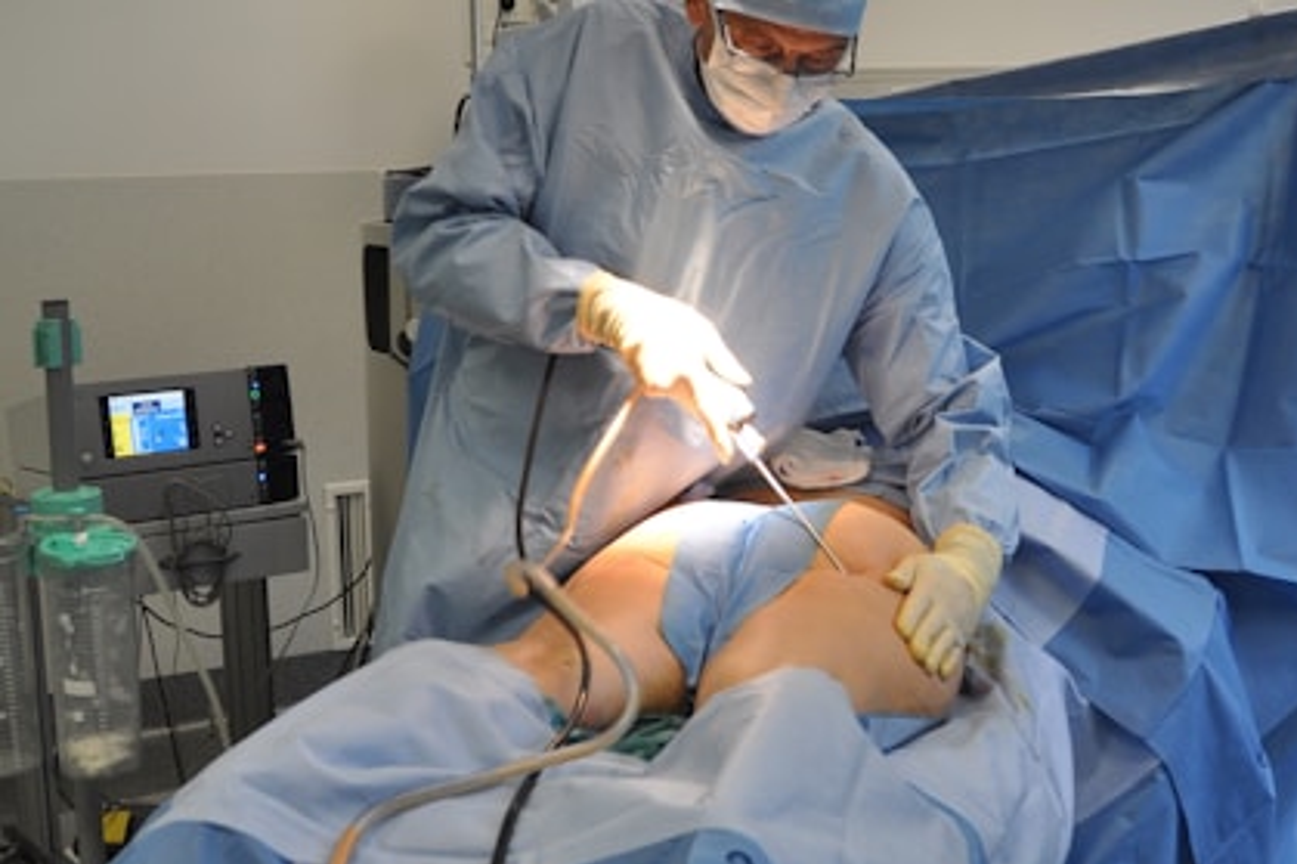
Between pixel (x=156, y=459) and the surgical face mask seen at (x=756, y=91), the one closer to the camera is the surgical face mask seen at (x=756, y=91).
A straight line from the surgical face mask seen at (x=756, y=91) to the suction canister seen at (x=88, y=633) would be 104 cm long.
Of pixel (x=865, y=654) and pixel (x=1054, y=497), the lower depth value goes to pixel (x=865, y=654).
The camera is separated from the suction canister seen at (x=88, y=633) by 296 cm.
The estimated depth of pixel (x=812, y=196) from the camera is 258 cm.
